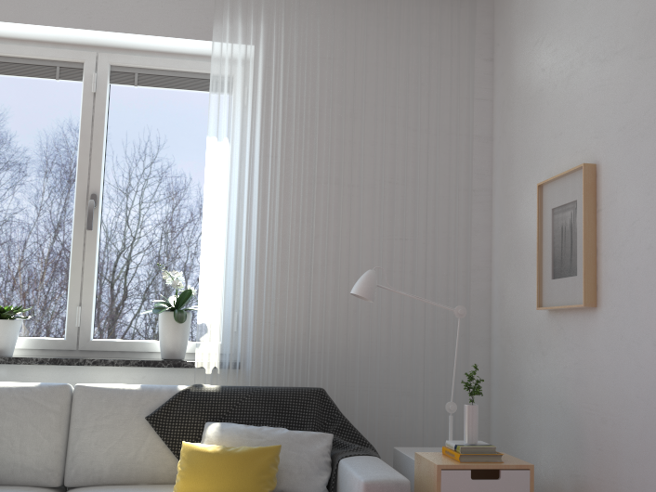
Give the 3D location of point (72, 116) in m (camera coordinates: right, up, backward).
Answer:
(-1.24, 0.63, -4.07)

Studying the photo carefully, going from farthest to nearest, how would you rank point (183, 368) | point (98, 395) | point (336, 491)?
point (183, 368) > point (98, 395) > point (336, 491)

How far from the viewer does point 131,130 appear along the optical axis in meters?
4.10

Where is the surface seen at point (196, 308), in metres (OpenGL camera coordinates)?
(-0.61, -0.29, -3.83)

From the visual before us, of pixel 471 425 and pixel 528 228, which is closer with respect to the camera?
pixel 471 425

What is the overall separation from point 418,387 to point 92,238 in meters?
1.70

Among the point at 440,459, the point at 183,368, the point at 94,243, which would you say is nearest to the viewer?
the point at 440,459

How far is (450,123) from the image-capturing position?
3986 millimetres

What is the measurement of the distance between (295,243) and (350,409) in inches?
31.7

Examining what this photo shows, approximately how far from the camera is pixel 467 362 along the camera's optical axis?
12.8 feet

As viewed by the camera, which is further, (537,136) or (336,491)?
(537,136)

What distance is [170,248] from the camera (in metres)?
4.07

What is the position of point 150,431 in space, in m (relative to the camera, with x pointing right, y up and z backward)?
(-0.71, -0.74, -3.33)

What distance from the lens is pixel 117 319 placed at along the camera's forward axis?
158 inches

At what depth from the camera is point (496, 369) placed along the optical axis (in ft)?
12.8

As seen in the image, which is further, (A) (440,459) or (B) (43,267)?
(B) (43,267)

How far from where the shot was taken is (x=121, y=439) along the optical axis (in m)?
3.31

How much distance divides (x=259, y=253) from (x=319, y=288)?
32 centimetres

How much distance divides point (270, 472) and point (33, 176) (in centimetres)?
195

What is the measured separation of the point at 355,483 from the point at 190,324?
137 cm

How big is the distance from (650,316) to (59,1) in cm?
294

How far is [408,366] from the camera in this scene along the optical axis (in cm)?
384

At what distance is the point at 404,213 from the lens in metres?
3.93
